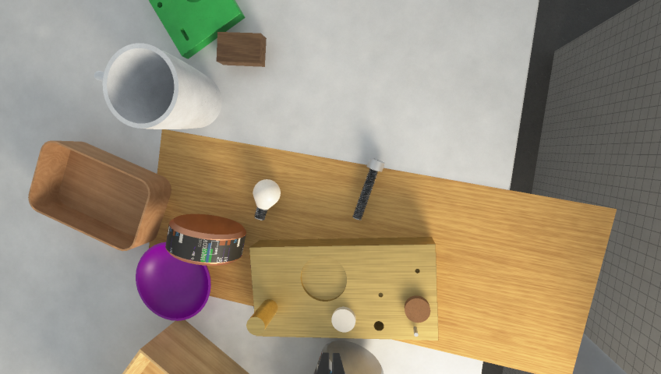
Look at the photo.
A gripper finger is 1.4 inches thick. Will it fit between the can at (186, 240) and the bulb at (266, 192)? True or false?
false
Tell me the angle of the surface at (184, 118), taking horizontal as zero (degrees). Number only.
87
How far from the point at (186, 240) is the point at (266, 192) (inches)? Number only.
3.9
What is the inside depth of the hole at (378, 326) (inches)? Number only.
0.8
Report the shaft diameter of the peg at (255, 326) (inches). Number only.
0.8
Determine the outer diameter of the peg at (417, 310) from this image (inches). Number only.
1.1
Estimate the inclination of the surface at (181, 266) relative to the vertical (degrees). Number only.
90
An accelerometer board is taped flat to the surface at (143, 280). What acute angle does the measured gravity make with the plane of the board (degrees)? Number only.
29
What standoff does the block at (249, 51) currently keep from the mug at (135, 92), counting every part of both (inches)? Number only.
0.8
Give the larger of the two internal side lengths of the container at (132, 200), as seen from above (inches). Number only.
5.8
